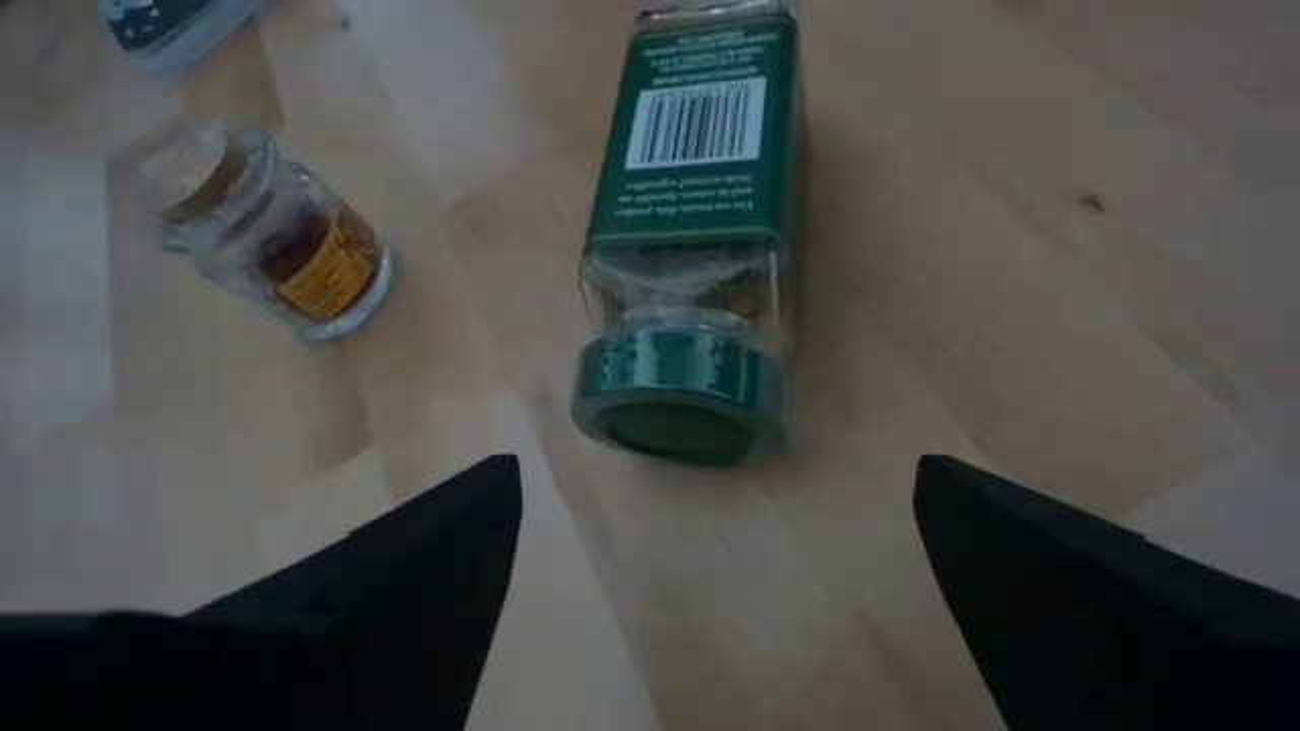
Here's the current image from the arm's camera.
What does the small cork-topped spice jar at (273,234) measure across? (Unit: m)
0.039 m
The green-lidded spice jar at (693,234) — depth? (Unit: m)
0.125 m
